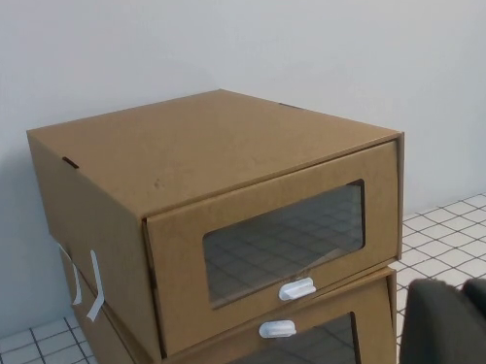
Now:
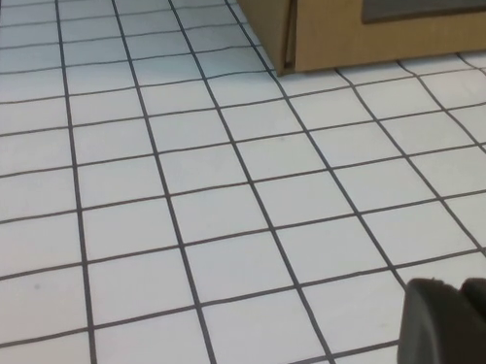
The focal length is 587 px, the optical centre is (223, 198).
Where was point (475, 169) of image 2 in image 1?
out of view
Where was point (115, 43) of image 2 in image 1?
out of view
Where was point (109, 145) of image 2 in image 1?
out of view
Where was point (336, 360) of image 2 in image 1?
out of view
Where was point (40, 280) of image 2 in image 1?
out of view
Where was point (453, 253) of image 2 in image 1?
out of view
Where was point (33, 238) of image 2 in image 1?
out of view
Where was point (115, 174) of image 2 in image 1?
out of view
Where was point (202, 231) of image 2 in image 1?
out of view
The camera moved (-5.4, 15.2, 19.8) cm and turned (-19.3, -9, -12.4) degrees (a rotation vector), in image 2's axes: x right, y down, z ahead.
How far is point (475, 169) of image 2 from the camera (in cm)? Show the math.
In image 1: out of view, so can't triangulate
Estimated depth ≈ 34.3 cm
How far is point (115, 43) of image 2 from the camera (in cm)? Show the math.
In image 1: out of view, so can't triangulate
Estimated depth ≈ 45.2 cm
